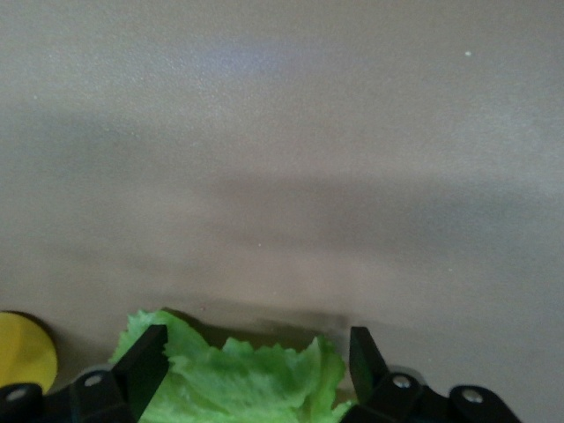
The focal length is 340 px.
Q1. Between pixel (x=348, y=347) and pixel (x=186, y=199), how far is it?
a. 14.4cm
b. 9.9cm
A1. b.

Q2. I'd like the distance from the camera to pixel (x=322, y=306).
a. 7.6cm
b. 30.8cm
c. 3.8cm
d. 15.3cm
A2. d.

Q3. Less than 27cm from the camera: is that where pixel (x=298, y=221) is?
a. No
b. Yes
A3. b.

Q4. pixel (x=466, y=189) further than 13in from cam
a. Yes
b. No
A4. b.

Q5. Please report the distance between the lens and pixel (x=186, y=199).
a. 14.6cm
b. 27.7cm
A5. a.

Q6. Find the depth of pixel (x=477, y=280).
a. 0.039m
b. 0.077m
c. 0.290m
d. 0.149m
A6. d.

